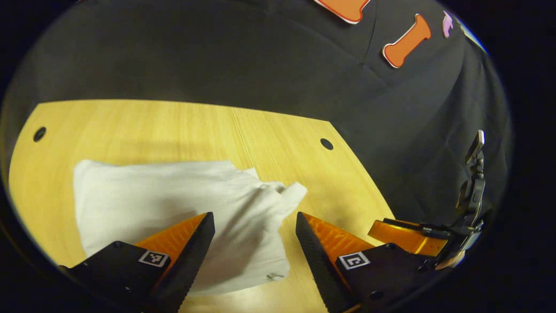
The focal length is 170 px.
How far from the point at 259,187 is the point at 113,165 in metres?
0.253

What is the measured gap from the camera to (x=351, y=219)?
14.18 inches

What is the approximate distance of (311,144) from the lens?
1.593ft

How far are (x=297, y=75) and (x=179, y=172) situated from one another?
0.319 m

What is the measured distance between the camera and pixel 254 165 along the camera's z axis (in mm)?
333

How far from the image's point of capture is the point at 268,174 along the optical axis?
1.092ft

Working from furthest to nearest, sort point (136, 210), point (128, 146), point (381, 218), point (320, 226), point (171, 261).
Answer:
point (381, 218), point (128, 146), point (136, 210), point (320, 226), point (171, 261)

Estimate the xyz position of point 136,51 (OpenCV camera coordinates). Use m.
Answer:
(-0.219, -0.190, 0.148)

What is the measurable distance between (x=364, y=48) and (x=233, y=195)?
0.447m

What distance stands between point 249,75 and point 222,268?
37.4 centimetres

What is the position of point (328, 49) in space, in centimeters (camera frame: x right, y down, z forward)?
(11.3, -24.6, 27.8)

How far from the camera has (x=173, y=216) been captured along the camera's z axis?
0.625ft

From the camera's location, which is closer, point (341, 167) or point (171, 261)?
point (171, 261)

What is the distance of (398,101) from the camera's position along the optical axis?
47.6 cm

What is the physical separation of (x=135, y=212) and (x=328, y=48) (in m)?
0.467

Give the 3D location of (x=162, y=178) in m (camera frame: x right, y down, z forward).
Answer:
(-0.173, 0.040, 0.214)

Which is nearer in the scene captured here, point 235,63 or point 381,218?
point 235,63

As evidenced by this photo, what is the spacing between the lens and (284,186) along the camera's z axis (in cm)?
33.0

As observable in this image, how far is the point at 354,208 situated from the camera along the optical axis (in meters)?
0.388

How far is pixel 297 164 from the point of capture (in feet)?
1.307

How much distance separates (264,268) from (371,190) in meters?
0.431

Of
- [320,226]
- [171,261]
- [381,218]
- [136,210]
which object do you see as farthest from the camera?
[381,218]
